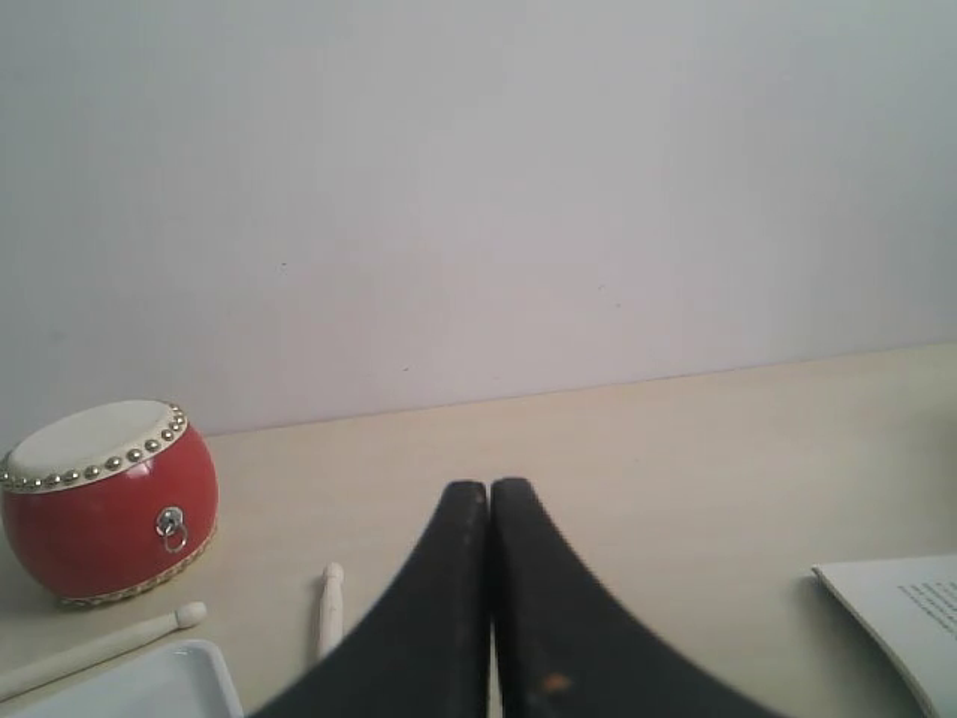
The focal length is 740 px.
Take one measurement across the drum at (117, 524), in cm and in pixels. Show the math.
Physical span: about 13.8 cm
Opposite edges: (81, 413), (140, 591)
Apparent span = sqrt((140 - 81)^2 + (591 - 413)^2) = 188 px
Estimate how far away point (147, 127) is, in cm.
61.9
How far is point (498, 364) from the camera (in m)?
0.699
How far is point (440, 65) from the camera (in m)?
0.599
